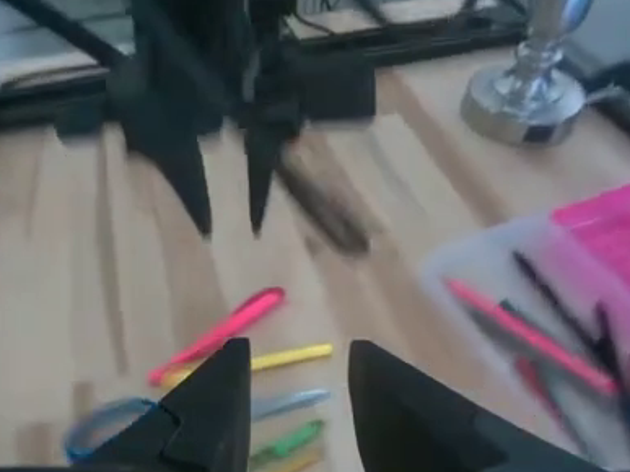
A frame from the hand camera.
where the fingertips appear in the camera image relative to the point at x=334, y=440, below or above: Above.
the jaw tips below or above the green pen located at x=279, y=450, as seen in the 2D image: Above.
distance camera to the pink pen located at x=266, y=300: 46 cm.
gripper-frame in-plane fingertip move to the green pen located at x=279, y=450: 1 cm right, 20 cm down.
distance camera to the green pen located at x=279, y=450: 38 cm.
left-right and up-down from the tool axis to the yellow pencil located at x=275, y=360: 1 cm right, 16 cm down.
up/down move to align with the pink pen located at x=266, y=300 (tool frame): 13 cm down.
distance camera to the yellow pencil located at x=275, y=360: 42 cm.
